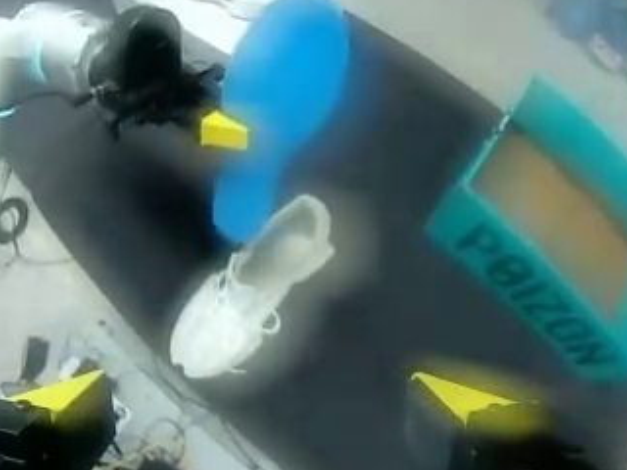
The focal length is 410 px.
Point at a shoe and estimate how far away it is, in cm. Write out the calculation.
Pixel: (228, 318)
Opposite edges: (180, 367), (330, 218)
Size in the image = √((330 − 180)² + (367 − 218)²) = 211 px
Real size ≈ 27.4 cm
Depth = focal length × real size ÷ size in the image = 410 × 27.4 ÷ 211 = 53.2 cm
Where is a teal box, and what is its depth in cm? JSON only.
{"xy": [577, 337], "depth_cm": 45.7}
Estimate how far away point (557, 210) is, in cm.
59.4
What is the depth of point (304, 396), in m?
0.54
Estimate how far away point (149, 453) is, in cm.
108.9
